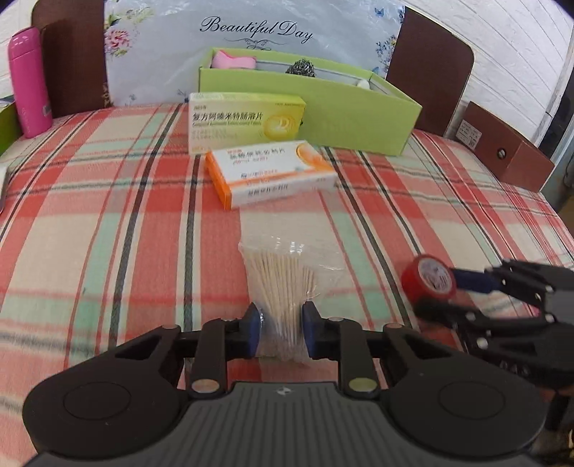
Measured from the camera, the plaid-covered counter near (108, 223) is 19.1 cm away.
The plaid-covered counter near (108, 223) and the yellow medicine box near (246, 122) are 16.6 cm apart.
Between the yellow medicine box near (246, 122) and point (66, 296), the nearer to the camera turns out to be point (66, 296).
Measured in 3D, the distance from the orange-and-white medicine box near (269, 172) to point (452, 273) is 18.7 cm.
